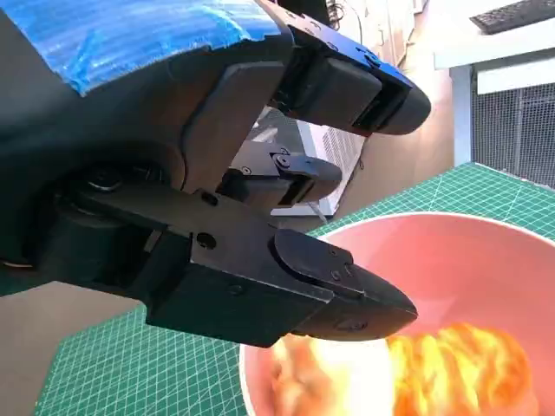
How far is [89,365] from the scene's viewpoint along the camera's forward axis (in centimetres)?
35.7

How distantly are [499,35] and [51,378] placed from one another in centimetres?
109.9

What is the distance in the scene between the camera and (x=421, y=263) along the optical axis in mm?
269

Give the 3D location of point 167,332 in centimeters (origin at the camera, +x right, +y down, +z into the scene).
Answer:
(-11.8, 13.3, 36.8)

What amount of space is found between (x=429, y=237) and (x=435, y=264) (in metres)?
0.022

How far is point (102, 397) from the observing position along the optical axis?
0.317 m

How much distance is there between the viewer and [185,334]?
0.359m

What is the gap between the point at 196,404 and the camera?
0.285m

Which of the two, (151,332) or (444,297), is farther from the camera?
(151,332)

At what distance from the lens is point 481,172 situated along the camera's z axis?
45.6cm

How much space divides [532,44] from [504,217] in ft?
2.284

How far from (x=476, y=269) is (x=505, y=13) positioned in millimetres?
922

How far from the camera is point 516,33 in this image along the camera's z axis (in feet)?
2.657

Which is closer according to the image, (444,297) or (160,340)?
(444,297)

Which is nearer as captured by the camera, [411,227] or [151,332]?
[411,227]

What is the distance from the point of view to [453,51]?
864 millimetres

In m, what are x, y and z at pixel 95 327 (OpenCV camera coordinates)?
(-0.220, 0.142, 0.411)

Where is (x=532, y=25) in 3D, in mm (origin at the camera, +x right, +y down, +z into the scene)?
(621, -447, 817)

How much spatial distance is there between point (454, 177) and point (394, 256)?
25.6cm

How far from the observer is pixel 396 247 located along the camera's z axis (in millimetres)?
275

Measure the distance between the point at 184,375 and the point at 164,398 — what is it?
0.024 m
